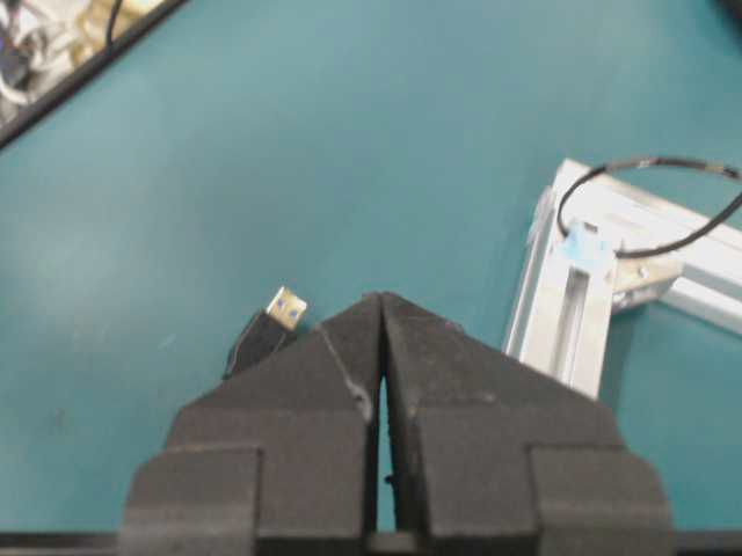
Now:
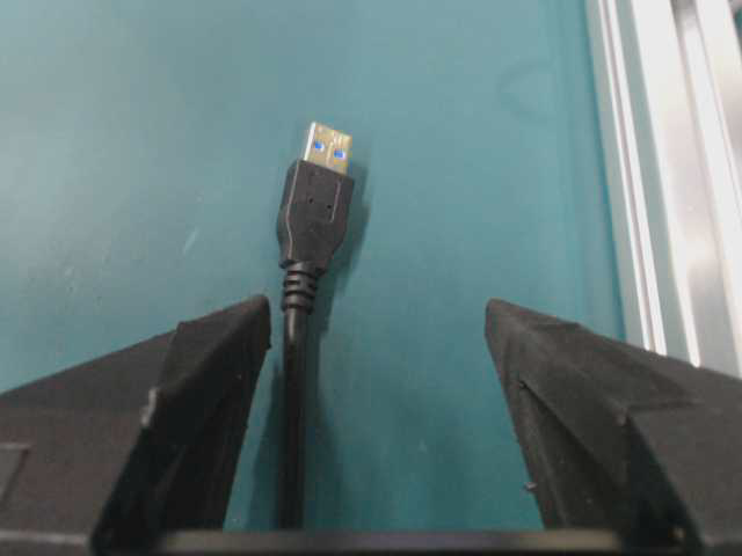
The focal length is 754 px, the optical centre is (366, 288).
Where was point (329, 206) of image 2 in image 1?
[271, 348]
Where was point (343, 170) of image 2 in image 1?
[292, 326]
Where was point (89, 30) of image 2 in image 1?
[158, 179]
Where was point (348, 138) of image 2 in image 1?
[304, 304]
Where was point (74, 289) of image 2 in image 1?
[73, 347]
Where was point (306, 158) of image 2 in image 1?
[269, 309]
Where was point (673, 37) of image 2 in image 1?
[558, 306]
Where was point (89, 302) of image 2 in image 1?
[79, 360]
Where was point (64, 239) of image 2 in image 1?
[81, 312]
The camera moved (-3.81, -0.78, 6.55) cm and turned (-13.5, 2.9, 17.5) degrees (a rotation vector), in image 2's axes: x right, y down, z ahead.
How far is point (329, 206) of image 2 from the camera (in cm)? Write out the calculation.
Same point in image 1: (271, 348)
Lens distortion: small
With the camera's turn undone = (271, 348) rotated by (13.5, -2.9, -17.5) degrees = (227, 204)
Parallax in x = 227 - 329 = -102 px
Pixels from centre = 227 - 366 = -139 px
Depth = (focal length × move right - pixels from centre × move ahead) / parallax = (754 × (-3.81) - (-139) × 6.55) / (-102) = (-2872.74 - (-910.45)) / (-102) = -1962.29 / (-102) = 19.2 cm
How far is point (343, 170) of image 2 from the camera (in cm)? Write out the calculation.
Same point in image 1: (292, 326)
Lens distortion: small
With the camera's turn undone = (292, 326) rotated by (13.5, -2.9, -17.5) degrees = (240, 176)
Parallax in x = 240 - 343 = -103 px
Pixels from centre = 240 - 366 = -126 px
Depth = (focal length × move right - pixels from centre × move ahead) / parallax = (754 × (-3.81) - (-126) × 6.55) / (-103) = (-2872.74 - (-825.3)) / (-103) = -2047.44 / (-103) = 19.9 cm
